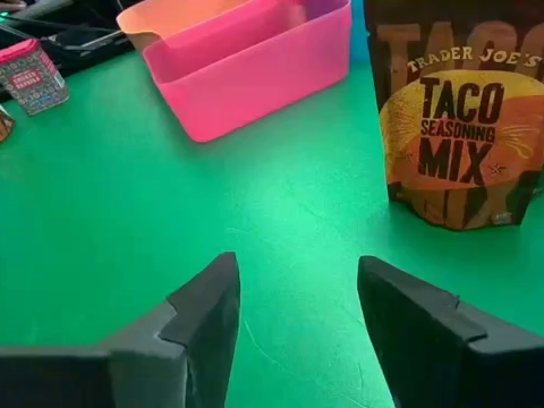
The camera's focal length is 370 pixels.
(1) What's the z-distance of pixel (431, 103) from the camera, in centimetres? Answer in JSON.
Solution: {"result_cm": 17}
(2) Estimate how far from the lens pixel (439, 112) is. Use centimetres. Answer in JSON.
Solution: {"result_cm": 17}
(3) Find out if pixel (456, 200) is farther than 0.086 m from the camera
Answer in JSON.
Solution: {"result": true}
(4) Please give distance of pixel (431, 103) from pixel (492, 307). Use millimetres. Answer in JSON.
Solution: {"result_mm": 100}
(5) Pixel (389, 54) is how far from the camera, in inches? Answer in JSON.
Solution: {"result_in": 6}
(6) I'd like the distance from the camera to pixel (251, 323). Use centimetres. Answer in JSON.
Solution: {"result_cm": 20}
